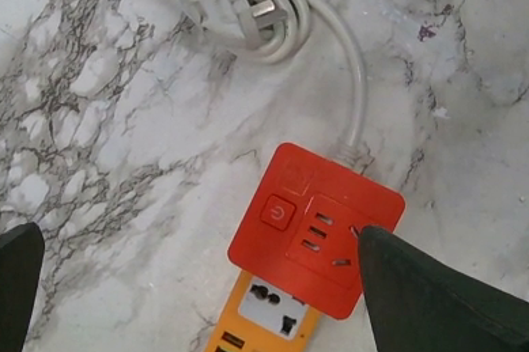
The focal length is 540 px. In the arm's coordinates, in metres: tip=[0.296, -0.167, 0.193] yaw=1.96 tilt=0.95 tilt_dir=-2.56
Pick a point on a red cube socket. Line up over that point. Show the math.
Red cube socket: pixel (295, 238)
Going straight down, the gripper lands at: (257, 222)
Gap right in the picture ≈ 0.017 m
Gap up in the picture ≈ -0.007 m
Picture right, in the arm's axes = (cos(yaw), sin(yaw)) = (cos(1.96), sin(1.96)) = (-0.379, 0.925)
Picture up, in the arm's axes = (-sin(yaw), cos(yaw)) = (-0.925, -0.379)
Move = gap right · picture right + gap up · picture up = 0.017 · (-0.379, 0.925) + (-0.007) · (-0.925, -0.379) = (0.000, 0.018) m
New position = tip + move = (0.296, -0.167) + (0.000, 0.018) = (0.296, -0.149) m
Distance to move = √(0.000² + 0.018²) = 0.018 m
Already lined up (within 0.02 m)? 0.018 < 0.02, so yes
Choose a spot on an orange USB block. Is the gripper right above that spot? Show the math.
Orange USB block: pixel (265, 326)
Going straight down, the gripper lands at: (257, 222)
Gap right in the picture ≈ -0.008 m
Gap up in the picture ≈ -0.061 m
Picture right, in the arm's axes = (cos(yaw), sin(yaw)) = (cos(1.96), sin(1.96)) = (-0.379, 0.925)
Picture up, in the arm's axes = (-sin(yaw), cos(yaw)) = (-0.925, -0.379)
Move = gap right · picture right + gap up · picture up = -0.008 · (-0.379, 0.925) + (-0.061) · (-0.925, -0.379) = (0.059, 0.016) m
New position = tip + move = (0.296, -0.167) + (0.059, 0.016) = (0.355, -0.151) m
Distance to move = √(0.059² + 0.016²) = 0.061 m
Lined up (within 0.02 m)? 0.061 ≥ 0.02, so no
